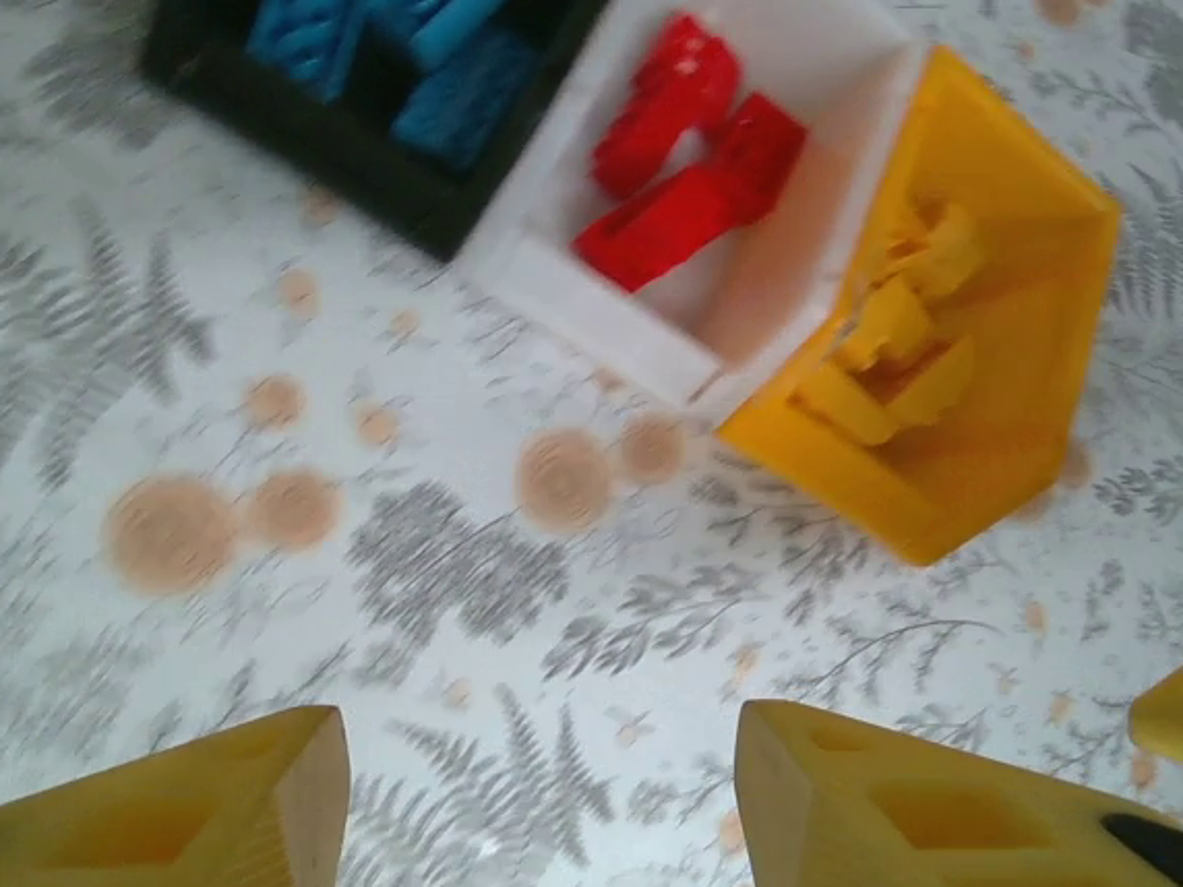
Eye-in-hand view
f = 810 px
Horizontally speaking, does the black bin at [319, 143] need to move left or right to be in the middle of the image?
right
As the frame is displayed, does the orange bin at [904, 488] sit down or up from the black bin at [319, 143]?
down
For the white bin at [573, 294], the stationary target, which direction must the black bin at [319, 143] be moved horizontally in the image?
right
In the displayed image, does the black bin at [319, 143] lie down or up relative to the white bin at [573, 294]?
up
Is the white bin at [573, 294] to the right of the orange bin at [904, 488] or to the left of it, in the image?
left
